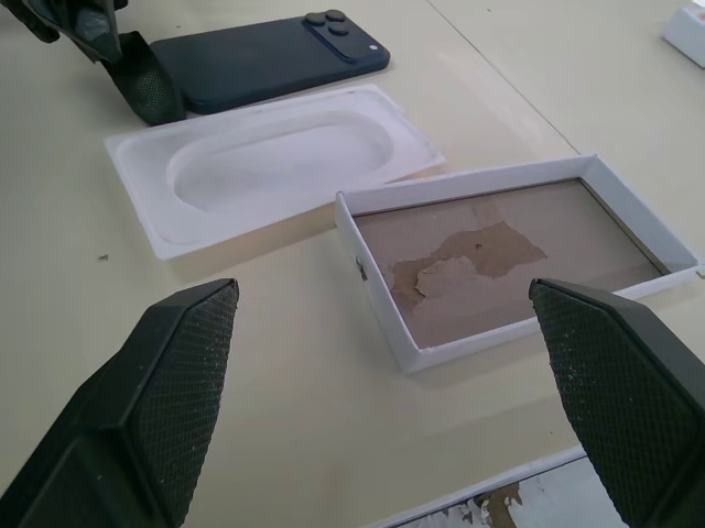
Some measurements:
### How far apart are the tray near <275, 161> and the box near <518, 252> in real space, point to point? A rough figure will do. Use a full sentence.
The actual distance between the tray near <275, 161> and the box near <518, 252> is close to 15 cm.

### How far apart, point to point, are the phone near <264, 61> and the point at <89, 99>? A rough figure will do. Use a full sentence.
In the real scene, the phone near <264, 61> and the point at <89, 99> are separated by 12 cm, point to point.

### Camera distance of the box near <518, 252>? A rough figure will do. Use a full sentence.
Measured from the camera, the box near <518, 252> is 24 cm away.

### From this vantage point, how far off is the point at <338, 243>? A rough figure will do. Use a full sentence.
The distance between the lens and the point at <338, 243> is 23 cm.

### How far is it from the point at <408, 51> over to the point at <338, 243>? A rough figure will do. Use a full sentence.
The distance of the point at <408, 51> from the point at <338, 243> is about 22 cm.

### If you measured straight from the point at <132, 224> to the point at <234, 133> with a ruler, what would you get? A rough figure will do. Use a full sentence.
Taking depth into account, the point at <132, 224> and the point at <234, 133> are 9 cm apart.

